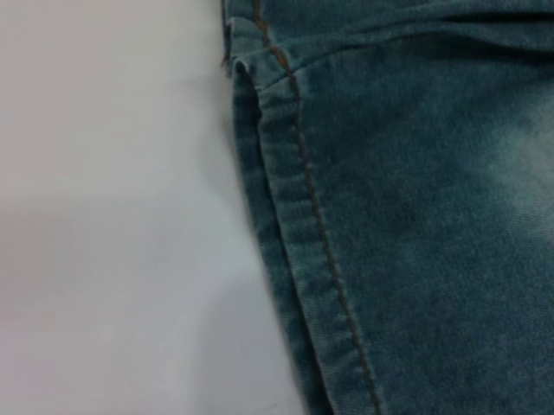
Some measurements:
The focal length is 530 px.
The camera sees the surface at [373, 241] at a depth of 0.236m.
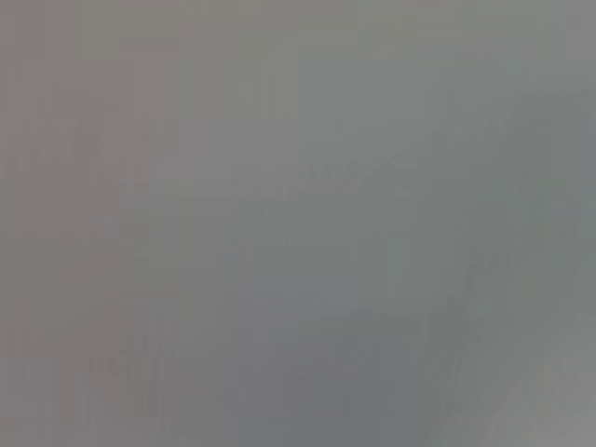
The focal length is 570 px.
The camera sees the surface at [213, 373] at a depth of 0.331m.
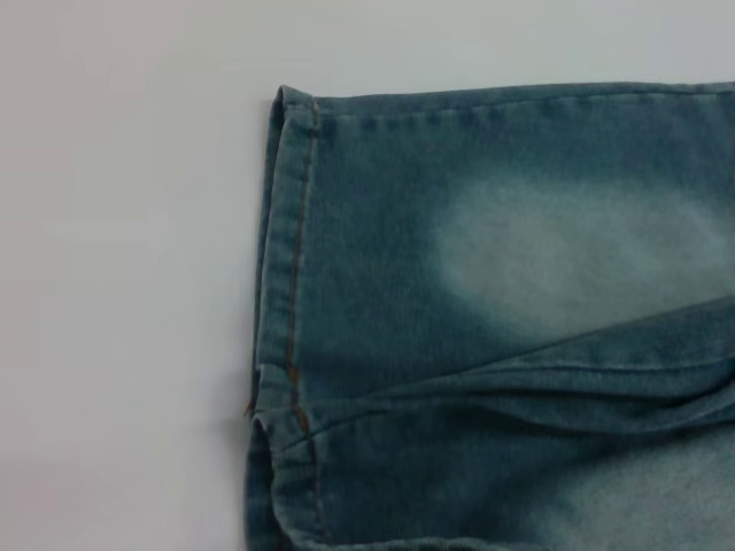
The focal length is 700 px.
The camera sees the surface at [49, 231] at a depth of 0.340m.
